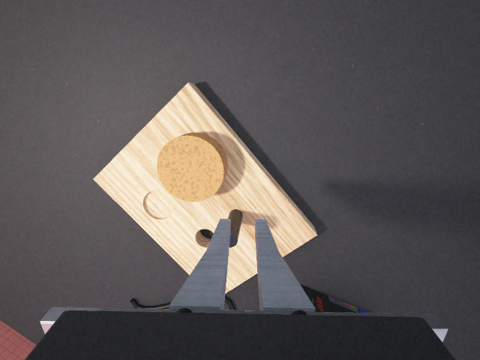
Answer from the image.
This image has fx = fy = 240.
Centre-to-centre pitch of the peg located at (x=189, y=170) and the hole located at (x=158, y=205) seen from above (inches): 2.2
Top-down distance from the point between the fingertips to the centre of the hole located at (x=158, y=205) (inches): 3.5
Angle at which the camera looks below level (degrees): 71
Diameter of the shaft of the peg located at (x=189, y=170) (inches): 2.1
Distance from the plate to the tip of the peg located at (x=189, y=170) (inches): 0.8
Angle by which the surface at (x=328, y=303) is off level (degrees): 90
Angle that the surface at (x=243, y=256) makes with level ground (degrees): 0
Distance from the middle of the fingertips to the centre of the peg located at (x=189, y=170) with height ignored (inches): 1.9
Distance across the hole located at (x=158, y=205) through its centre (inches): 1.1
